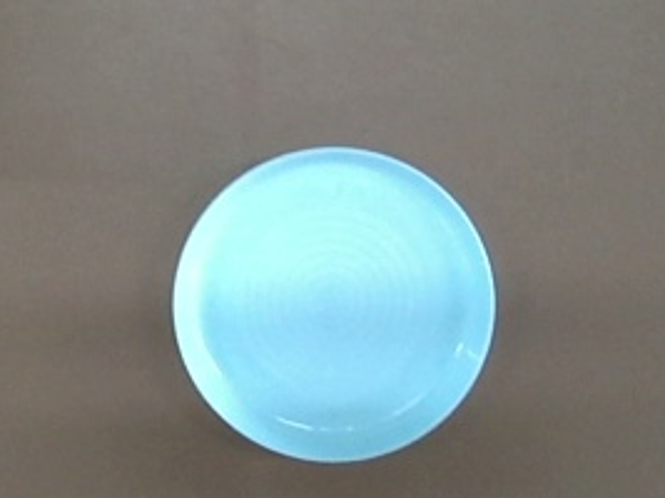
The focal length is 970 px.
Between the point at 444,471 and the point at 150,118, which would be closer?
the point at 150,118

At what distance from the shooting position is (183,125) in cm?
56.1

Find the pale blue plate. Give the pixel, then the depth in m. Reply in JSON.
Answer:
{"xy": [334, 300], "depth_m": 0.576}

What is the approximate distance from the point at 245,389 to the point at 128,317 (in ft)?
0.272

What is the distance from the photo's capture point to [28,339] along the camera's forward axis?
22.65 inches

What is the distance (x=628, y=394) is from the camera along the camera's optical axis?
0.595 m

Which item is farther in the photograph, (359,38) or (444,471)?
(444,471)

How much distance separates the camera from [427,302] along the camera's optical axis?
57.7 cm

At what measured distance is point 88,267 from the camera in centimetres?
57.1

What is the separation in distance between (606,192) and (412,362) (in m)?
0.149

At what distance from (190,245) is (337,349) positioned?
0.354 feet

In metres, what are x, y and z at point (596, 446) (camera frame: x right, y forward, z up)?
(0.156, 0.599, -0.118)

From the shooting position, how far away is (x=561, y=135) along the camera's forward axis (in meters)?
0.572

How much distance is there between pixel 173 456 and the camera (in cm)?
59.0

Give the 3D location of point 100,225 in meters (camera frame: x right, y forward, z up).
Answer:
(-0.139, 0.567, 0.014)

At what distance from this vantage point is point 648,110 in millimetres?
571

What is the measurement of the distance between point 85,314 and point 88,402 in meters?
0.055
